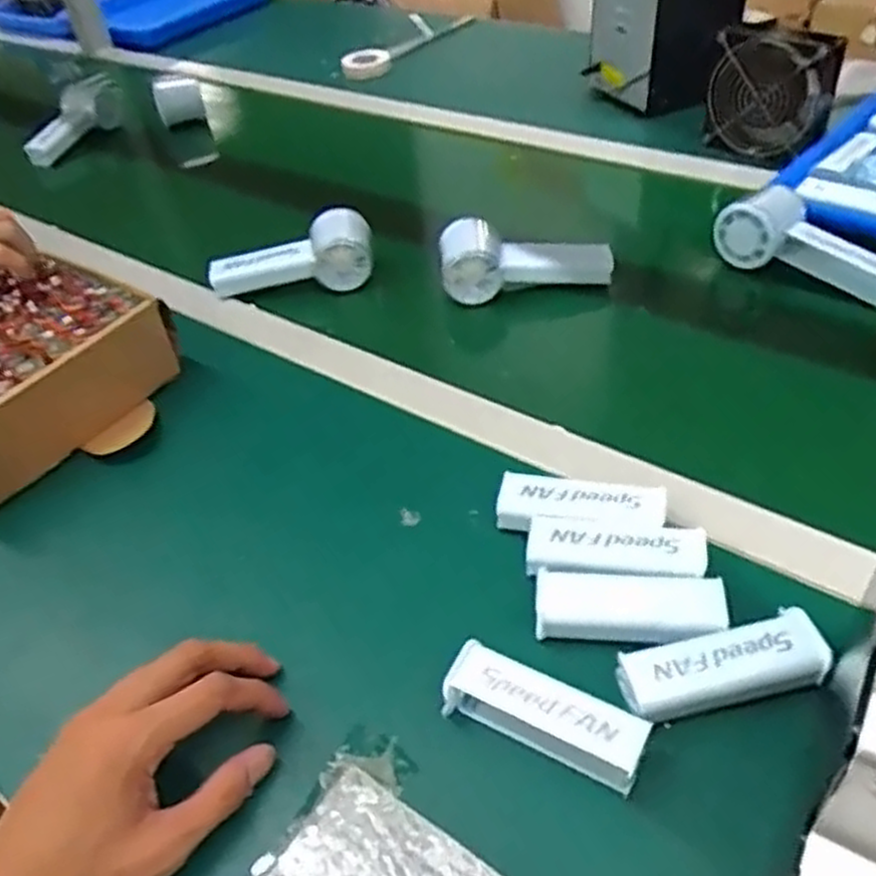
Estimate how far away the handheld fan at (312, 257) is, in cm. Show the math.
Edge pixels: (208, 264), (372, 255)
True size ≈ 15.7 cm
Size in the image = √((372 - 208)² + (264 - 255)²) = 164 px
Focal length ≈ 790 px
Distance from the camera = focal length · true size / size in the image = 790 · 15.7 / 164 = 75.6 cm
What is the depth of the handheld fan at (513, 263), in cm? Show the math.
Edge pixels: (441, 276), (611, 249)
True size ≈ 15.4 cm
Size in the image = √((611 - 441)² + (276 - 249)²) = 172 px
Distance from the camera = focal length · true size / size in the image = 790 · 15.4 / 172 = 70.7 cm
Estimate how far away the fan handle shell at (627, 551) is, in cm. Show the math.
Edge pixels: (526, 546), (708, 547)
True size ≈ 10.8 cm
Size in the image = √((708 - 526)² + (547 - 546)²) = 182 px
Distance from the camera = focal length · true size / size in the image = 790 · 10.8 / 182 = 46.9 cm
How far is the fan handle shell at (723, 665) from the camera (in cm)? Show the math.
Edge pixels: (622, 696), (826, 641)
True size ≈ 10.9 cm
Size in the image = √((826 - 622)² + (696 - 641)²) = 211 px
Distance from the camera = focal length · true size / size in the image = 790 · 10.9 / 211 = 40.8 cm
